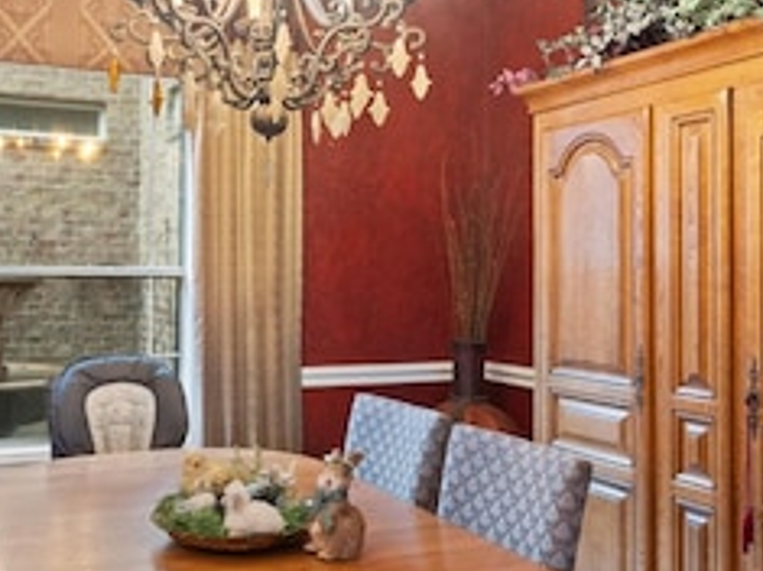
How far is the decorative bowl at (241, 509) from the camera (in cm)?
210.0
